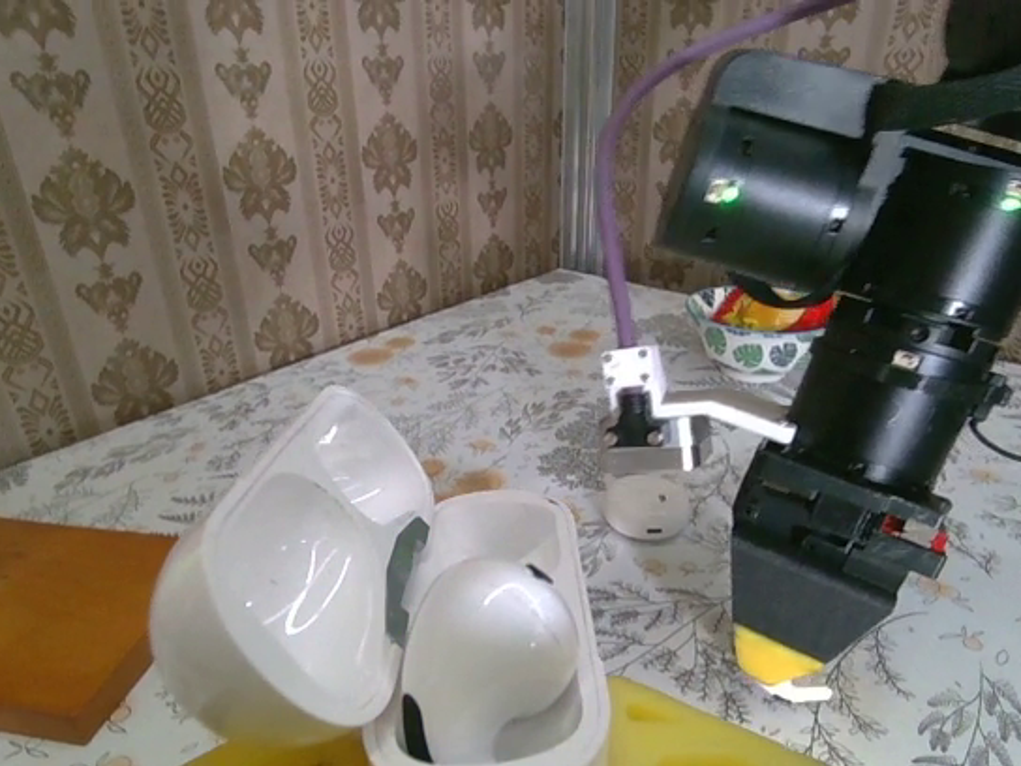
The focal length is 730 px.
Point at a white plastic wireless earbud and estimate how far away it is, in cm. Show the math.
Location: (494, 643)
Edge pixels: (404, 660), (577, 660)
Apparent size = 577 - 404 = 173 px
Real size ≈ 1.4 cm
Distance from the camera = focal length × real size / apparent size = 730 × 1.4 / 173 = 5.9 cm
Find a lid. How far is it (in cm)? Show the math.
Location: (306, 549)
Edge pixels: (220, 501), (399, 668)
Apparent size = √((399 - 220)² + (668 - 501)²) = 245 px
Real size ≈ 2.1 cm
Distance from the camera = focal length × real size / apparent size = 730 × 2.1 / 245 = 6.3 cm
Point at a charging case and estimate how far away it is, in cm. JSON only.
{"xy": [286, 599], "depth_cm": 5.8}
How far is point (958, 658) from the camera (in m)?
0.330
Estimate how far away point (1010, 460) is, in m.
0.480
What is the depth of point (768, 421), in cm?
26.6
